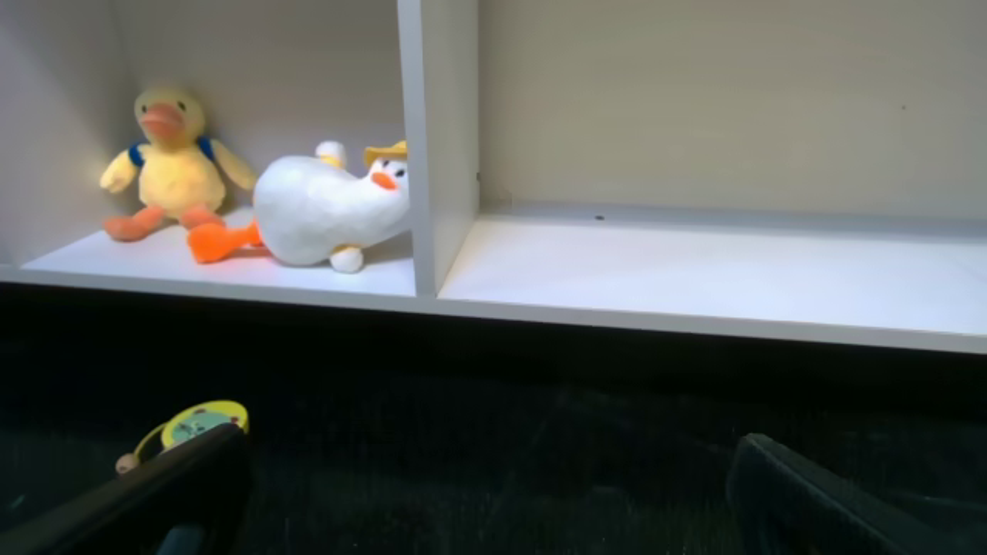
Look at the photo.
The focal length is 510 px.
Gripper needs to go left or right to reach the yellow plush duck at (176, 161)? left
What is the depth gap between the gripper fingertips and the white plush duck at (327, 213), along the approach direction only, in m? 0.242 m
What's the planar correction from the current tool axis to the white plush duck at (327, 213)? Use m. left by 0.113 m, down by 0.045 m
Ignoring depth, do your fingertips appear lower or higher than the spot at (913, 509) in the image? higher
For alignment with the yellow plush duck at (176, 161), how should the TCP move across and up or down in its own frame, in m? left by 0.268 m, down by 0.035 m
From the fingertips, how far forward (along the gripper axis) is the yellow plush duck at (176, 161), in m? 0.337 m
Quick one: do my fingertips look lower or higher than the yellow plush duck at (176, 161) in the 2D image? lower
